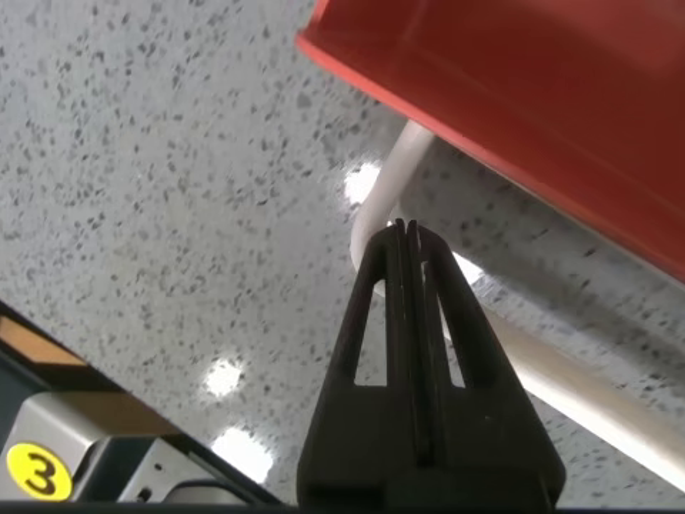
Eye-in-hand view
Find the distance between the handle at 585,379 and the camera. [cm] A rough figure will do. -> 15 cm or so.
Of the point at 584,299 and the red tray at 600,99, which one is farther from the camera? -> That would be the point at 584,299.
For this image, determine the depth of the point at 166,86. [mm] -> The camera is 164 mm from the point at 166,86.
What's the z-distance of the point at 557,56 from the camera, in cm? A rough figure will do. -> About 12 cm.
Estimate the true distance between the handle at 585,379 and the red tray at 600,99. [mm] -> Somewhere around 89 mm.
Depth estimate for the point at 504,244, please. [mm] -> 147 mm from the camera.
